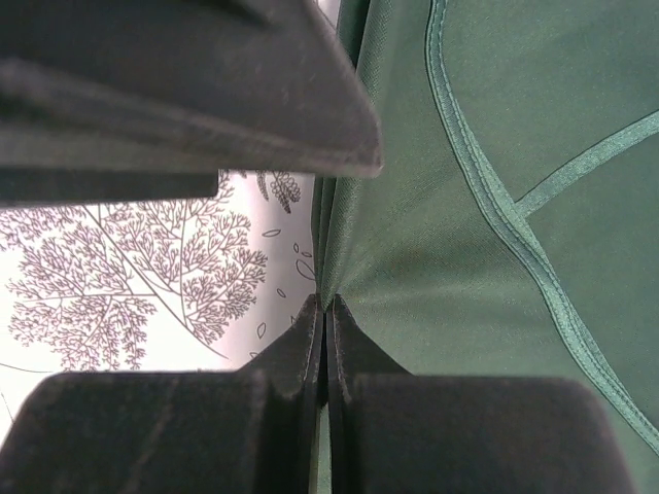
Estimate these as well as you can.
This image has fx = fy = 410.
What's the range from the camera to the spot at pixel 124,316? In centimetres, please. ~16.6 centimetres
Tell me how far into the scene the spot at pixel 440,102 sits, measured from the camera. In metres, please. ~0.161 metres
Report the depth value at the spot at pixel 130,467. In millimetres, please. ~29 millimetres
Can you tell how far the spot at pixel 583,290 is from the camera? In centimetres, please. ~18.2 centimetres
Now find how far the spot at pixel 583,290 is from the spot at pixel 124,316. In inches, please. ~7.9 inches
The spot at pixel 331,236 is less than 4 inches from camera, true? no
